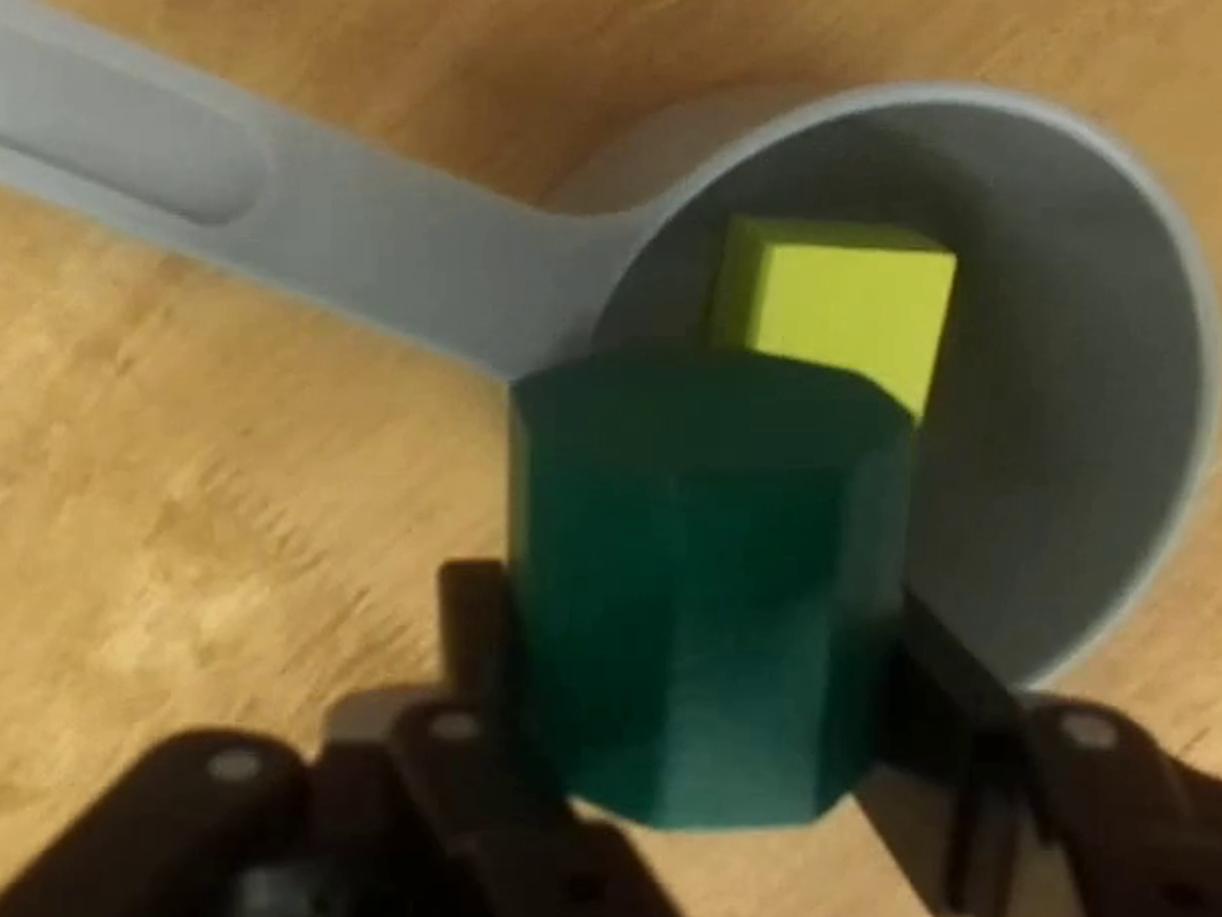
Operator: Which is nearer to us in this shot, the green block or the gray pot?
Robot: green block
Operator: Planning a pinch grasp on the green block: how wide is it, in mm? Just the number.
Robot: 37
